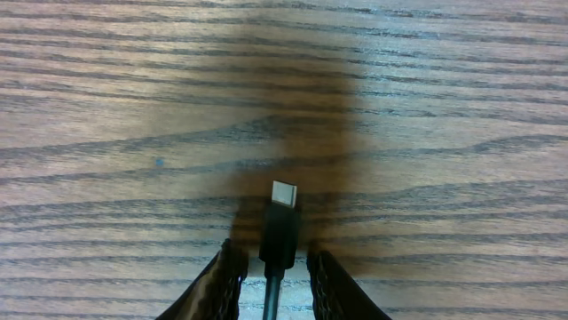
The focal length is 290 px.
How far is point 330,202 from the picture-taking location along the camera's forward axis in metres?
0.093

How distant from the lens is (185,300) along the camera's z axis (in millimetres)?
61

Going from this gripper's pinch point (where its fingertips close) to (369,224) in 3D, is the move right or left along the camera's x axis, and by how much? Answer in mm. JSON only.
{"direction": "right", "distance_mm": 29}

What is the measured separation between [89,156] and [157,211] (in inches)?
1.17

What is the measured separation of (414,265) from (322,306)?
3.4cm

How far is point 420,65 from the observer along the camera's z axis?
82mm

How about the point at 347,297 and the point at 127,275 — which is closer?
the point at 347,297

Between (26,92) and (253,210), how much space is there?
8.5cm

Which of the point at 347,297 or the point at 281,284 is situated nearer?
the point at 347,297

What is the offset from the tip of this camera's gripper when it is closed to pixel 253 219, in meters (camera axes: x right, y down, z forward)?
(-0.009, -0.015, 0.002)

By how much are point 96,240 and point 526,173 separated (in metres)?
0.145

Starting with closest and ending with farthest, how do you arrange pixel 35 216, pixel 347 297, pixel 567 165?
pixel 347 297
pixel 567 165
pixel 35 216

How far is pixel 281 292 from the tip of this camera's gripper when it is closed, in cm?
1.4

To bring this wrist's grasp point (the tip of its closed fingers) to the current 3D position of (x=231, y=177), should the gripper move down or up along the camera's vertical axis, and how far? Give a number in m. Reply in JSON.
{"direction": "up", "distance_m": 0.029}

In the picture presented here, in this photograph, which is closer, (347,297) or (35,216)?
(347,297)

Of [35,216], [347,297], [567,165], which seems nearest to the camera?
[347,297]

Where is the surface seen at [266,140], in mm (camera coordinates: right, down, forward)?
(-5, -6, 91)

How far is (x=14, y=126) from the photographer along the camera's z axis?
0.323ft

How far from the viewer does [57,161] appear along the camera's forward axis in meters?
0.099

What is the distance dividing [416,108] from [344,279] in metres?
0.053

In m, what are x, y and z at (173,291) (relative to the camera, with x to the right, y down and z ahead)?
(-0.040, 0.049, 0.106)

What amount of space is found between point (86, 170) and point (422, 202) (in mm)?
113

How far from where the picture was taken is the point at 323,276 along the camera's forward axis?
0.082 metres

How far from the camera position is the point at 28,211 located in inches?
4.13

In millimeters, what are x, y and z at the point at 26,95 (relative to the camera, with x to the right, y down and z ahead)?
(-85, -21, 96)

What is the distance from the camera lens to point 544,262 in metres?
0.090

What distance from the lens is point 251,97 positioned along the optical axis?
88 mm
